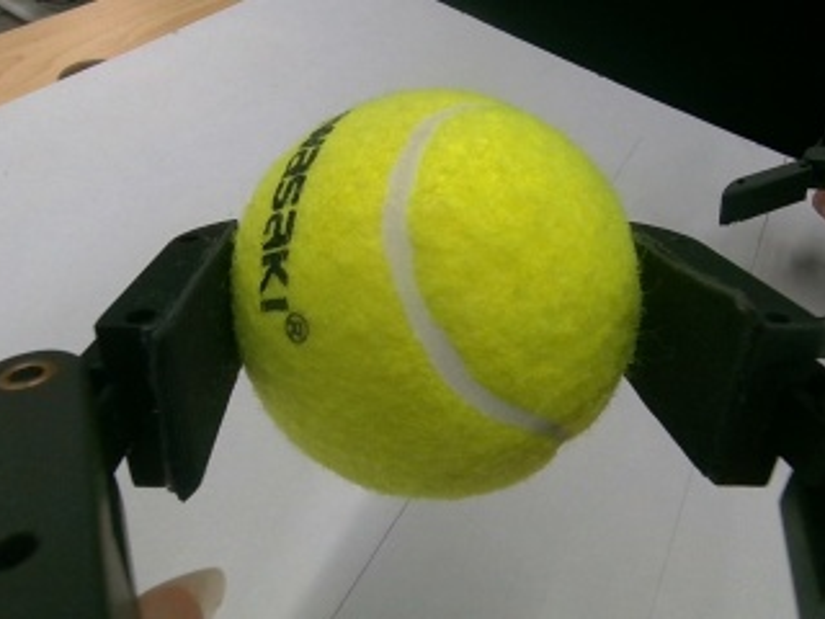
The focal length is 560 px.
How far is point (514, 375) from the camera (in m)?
0.076
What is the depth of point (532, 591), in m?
0.193
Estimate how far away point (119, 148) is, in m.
0.302
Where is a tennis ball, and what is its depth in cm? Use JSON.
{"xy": [434, 269], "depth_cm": 7.4}
